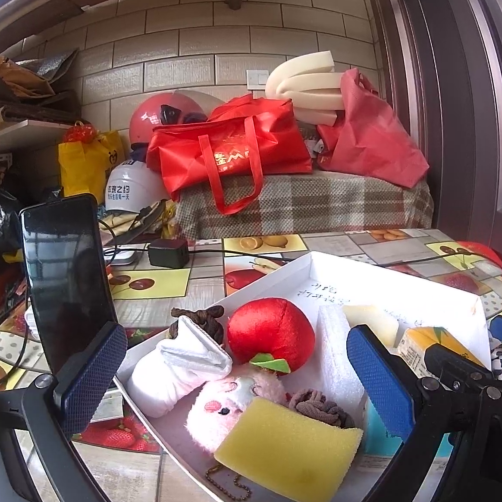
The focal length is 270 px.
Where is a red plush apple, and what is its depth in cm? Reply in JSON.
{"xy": [270, 334], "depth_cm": 17.7}
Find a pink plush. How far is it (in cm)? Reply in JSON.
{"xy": [227, 408], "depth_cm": 13.3}
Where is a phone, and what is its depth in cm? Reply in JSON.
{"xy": [67, 283], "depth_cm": 17.7}
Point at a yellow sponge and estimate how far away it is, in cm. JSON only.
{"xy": [287, 455], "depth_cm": 8.7}
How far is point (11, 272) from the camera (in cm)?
73.9
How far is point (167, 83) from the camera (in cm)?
81.0
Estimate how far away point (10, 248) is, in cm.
64.4
